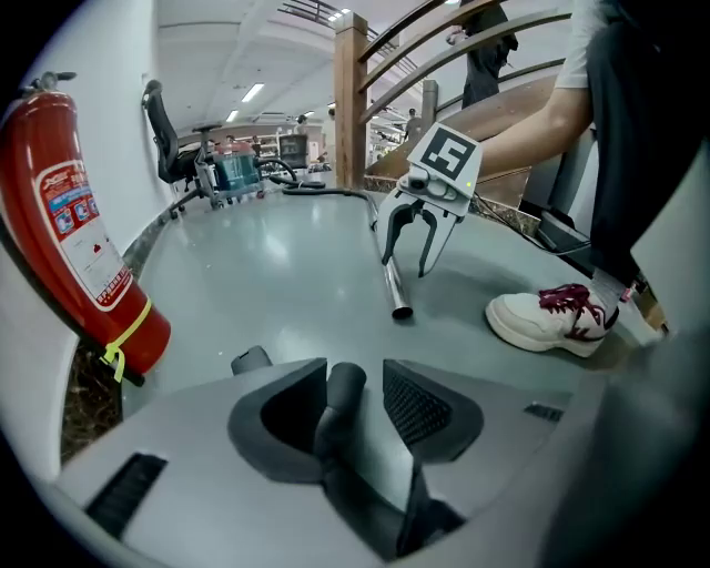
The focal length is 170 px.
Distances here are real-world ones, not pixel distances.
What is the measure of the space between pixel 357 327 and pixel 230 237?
0.57m

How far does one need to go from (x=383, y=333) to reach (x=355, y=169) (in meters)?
1.18

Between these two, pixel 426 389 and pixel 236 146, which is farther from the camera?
pixel 236 146

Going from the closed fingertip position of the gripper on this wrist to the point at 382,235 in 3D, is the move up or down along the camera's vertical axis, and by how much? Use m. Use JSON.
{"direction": "up", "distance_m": 0.123}

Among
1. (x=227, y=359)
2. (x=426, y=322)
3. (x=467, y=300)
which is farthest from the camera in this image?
(x=467, y=300)

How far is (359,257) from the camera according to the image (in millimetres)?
399

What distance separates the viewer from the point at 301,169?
8.933 feet

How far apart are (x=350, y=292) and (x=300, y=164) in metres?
3.36

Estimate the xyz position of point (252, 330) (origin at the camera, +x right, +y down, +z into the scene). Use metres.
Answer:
(-0.161, 0.078, 0.233)

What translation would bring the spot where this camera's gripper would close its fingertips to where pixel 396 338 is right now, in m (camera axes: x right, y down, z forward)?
(0.052, 0.031, 0.120)

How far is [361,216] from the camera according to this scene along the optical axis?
2.128ft

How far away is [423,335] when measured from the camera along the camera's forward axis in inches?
9.17

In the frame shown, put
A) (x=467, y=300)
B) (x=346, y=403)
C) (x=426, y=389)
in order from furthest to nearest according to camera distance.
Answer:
(x=467, y=300) → (x=346, y=403) → (x=426, y=389)

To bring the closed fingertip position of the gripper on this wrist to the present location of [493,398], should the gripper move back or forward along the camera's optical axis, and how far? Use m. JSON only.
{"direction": "back", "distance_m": 0.068}

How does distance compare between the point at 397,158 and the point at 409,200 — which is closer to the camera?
the point at 409,200

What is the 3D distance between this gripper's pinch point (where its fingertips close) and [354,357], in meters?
0.11

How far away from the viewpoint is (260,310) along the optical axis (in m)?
0.27

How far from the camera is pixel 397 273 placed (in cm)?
31.9

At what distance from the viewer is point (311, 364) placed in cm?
8.7

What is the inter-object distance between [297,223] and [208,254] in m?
0.33

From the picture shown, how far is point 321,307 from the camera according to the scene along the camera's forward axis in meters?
0.28

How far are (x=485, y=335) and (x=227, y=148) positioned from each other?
1575 mm

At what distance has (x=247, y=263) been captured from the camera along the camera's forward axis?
38.0 cm

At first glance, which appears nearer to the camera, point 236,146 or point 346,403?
point 346,403

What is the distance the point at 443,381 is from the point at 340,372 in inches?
4.61

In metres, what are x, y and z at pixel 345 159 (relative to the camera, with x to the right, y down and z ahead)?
(-0.065, -0.839, 1.007)

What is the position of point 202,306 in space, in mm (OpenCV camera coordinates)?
(-301, 52, 260)
